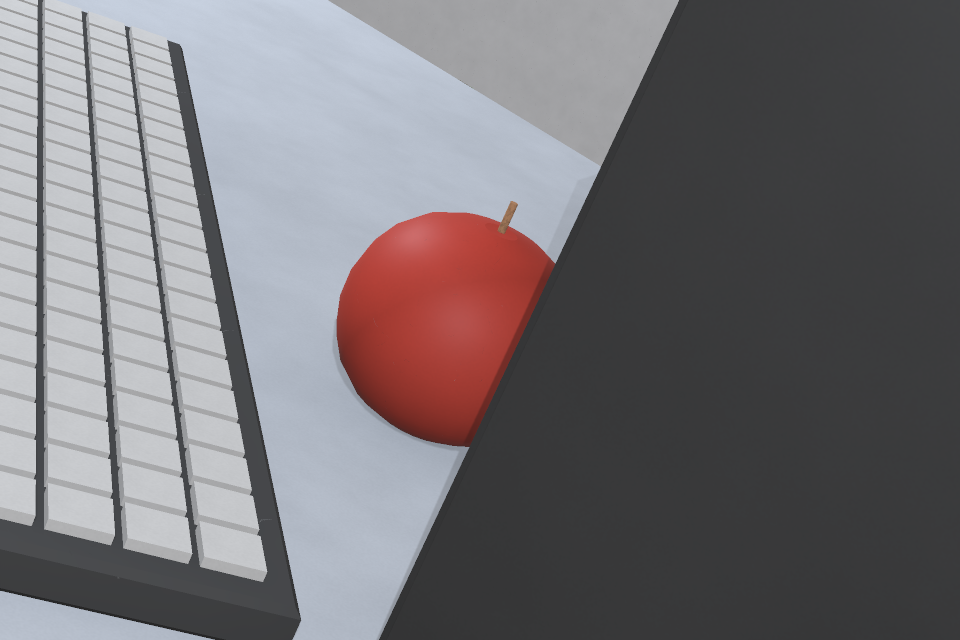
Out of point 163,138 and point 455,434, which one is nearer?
point 455,434

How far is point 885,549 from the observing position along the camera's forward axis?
1.256 feet

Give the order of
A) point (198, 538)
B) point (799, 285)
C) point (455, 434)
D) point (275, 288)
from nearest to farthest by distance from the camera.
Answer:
point (799, 285) < point (198, 538) < point (455, 434) < point (275, 288)

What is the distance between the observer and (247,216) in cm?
71.4

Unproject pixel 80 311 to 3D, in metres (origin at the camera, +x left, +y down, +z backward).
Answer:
(0.114, -0.002, -0.541)

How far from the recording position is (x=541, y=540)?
0.41 m

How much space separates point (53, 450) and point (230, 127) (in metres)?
0.35

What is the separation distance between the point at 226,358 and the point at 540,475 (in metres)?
0.18

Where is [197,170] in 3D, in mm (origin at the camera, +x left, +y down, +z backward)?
(104, -55, -694)

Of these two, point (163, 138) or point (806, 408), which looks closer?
point (806, 408)

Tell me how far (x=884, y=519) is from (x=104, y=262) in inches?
11.35

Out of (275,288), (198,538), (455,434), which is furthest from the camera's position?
(275,288)

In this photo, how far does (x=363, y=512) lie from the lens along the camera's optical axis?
54.0cm

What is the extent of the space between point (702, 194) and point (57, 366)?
20.2 cm

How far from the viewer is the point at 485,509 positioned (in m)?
0.42

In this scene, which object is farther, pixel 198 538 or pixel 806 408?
pixel 198 538

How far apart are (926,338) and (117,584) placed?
0.631 feet

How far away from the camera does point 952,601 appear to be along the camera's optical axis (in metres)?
0.38

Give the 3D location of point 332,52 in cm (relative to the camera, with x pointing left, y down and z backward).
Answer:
(7.6, -13.8, -97.8)

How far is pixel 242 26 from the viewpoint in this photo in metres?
0.95

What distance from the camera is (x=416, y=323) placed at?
0.56m

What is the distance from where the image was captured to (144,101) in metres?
0.73

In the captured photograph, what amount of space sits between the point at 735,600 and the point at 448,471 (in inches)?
7.89
